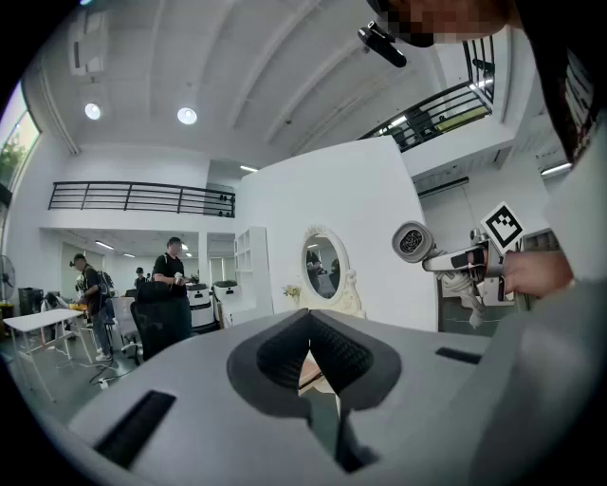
Find the distance between pixel [175, 182] and the camera. (Unit: m) Round it. 3.1 m
Where along the depth axis is pixel [296, 142], counting from the camera in m? Round it. 5.3 m
Looking at this photo, would you say pixel [207, 235] is nearer to the camera than pixel [215, 173]? (Y/N) Y
